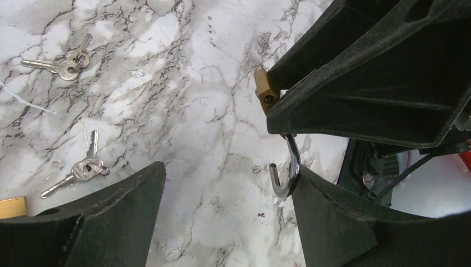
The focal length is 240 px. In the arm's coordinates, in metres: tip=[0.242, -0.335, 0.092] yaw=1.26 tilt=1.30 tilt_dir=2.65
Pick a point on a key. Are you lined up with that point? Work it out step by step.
Key: at (63, 68)
Spot straight below the gripper: (180, 185)
Error right in the picture ≈ -0.103 m
Error up in the picture ≈ 0.077 m
Picture right, in the arm's axes = (cos(yaw), sin(yaw)) = (cos(1.26), sin(1.26)) = (0.306, 0.952)
Picture up, in the arm's axes = (-sin(yaw), cos(yaw)) = (-0.952, 0.306)
Move = error right · picture right + error up · picture up = -0.103 · (0.306, 0.952) + 0.077 · (-0.952, 0.306) = (-0.105, -0.074) m
Goal = tip + move = (0.242, -0.335) + (-0.105, -0.074) = (0.137, -0.409) m
Distance to move = √((-0.105)² + (-0.074)²) = 0.128 m
Lined up (within 0.02 m)? 0.128 ≥ 0.02, so no
